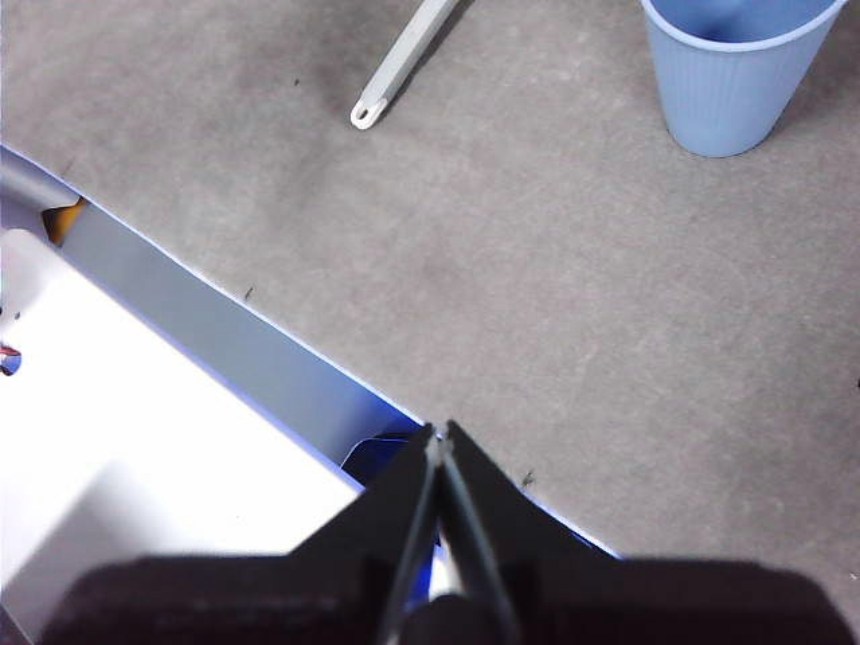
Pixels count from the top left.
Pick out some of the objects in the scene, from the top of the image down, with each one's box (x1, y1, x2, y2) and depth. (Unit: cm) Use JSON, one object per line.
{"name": "blue plastic cup", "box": [641, 0, 847, 157], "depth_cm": 25.1}
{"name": "gray plastic handle utensil", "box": [351, 0, 460, 129], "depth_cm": 39.6}

